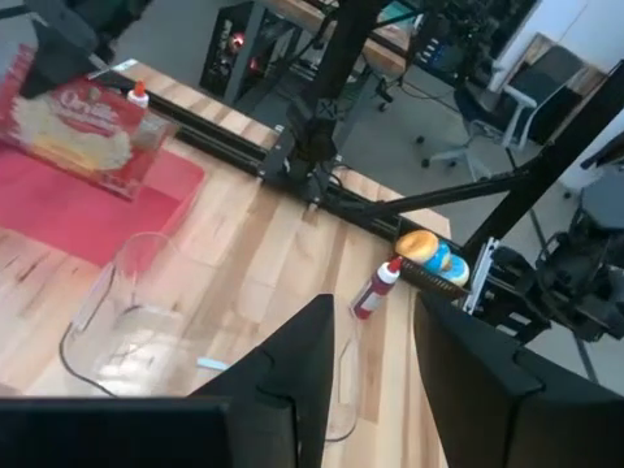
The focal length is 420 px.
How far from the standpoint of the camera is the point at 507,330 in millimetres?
858

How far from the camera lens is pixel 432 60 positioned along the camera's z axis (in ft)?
7.200

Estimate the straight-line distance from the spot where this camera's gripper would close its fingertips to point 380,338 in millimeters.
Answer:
528

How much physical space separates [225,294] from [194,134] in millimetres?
340

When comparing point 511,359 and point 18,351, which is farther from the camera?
point 18,351

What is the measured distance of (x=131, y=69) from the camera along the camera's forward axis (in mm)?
858

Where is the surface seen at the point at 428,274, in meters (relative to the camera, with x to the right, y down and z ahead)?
(0.197, 0.069, 0.700)

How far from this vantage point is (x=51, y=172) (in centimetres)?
59.0

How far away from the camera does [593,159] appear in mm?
4100

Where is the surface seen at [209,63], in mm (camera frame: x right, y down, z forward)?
(-622, -1051, 2642)

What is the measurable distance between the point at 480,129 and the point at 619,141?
1905 mm

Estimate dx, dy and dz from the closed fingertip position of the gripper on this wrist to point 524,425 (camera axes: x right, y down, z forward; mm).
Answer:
(11, 6, -54)

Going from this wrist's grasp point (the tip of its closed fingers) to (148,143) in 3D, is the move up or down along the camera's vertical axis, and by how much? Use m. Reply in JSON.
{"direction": "up", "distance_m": 0.121}

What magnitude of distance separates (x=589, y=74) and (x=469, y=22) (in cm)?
215.3

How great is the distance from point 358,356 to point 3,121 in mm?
493

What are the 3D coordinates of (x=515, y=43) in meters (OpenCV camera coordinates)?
(1.705, -1.595, 3.408)

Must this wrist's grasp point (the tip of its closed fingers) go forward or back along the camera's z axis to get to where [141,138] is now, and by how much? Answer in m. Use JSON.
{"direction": "forward", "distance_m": 0.374}

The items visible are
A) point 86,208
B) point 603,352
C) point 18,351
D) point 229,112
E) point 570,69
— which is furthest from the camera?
point 570,69

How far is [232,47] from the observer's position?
2535 mm

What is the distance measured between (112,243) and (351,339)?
0.338 metres

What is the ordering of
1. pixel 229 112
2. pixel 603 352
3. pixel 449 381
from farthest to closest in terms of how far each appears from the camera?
pixel 603 352 → pixel 229 112 → pixel 449 381

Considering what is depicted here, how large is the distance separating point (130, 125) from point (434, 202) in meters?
0.500

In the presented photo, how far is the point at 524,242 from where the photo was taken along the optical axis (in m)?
3.041

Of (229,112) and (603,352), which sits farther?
(603,352)

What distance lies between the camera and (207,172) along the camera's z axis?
0.728 meters

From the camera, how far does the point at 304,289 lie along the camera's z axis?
62.4 centimetres

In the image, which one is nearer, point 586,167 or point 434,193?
point 434,193
